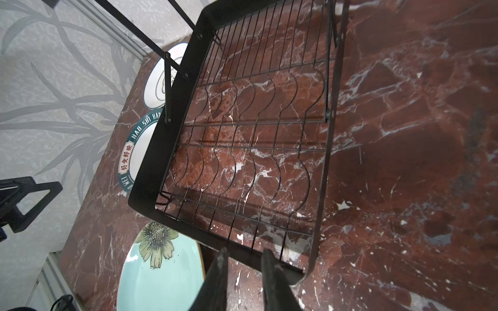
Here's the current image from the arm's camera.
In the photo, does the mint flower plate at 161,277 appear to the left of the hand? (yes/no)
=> yes
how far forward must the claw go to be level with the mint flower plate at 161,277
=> 112 mm or so.
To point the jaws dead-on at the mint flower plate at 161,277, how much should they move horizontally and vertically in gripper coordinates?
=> Shift 137 mm left and 209 mm down.
